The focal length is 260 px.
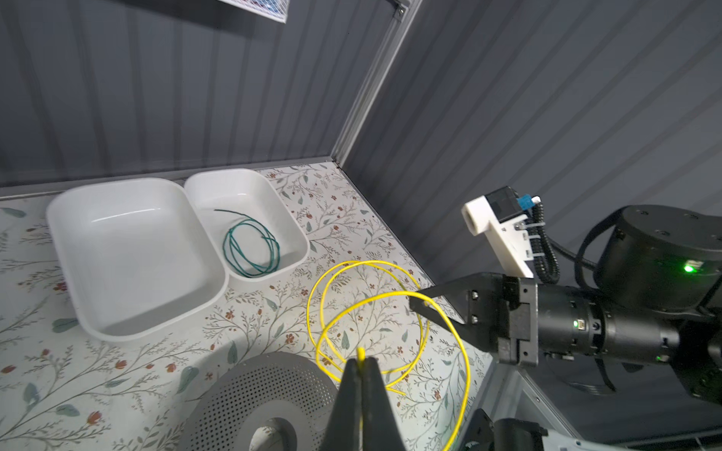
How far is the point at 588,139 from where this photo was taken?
48.6 centimetres

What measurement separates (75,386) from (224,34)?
52.1 centimetres

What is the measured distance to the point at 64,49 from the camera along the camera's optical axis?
0.344m

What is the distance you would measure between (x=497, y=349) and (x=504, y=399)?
0.508 meters

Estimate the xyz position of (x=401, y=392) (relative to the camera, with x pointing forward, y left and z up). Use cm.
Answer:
(48.2, -7.7, -29.4)

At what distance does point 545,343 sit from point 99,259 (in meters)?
0.578

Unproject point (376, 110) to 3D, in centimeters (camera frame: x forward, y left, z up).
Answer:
(77.7, -4.5, 32.5)

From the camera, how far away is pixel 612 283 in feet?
0.663

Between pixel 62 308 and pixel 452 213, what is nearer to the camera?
pixel 62 308

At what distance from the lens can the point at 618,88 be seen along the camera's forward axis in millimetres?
446

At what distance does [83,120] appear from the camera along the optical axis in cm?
40.9

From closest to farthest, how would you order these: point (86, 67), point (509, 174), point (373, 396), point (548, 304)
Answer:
1. point (373, 396)
2. point (548, 304)
3. point (86, 67)
4. point (509, 174)

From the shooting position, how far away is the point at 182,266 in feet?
1.425

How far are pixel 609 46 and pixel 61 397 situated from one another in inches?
35.91

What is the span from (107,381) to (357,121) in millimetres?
750

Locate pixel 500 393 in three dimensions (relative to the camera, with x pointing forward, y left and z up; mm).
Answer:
(587, -319, -359)

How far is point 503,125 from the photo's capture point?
56.9 centimetres

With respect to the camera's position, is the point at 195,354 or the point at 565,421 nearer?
the point at 195,354

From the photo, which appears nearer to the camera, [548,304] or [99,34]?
[548,304]

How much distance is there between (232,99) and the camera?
539 millimetres

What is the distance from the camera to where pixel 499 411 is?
55.6 centimetres

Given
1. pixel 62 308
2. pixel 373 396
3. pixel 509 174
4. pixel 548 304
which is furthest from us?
pixel 509 174

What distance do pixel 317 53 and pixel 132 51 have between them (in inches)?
13.31
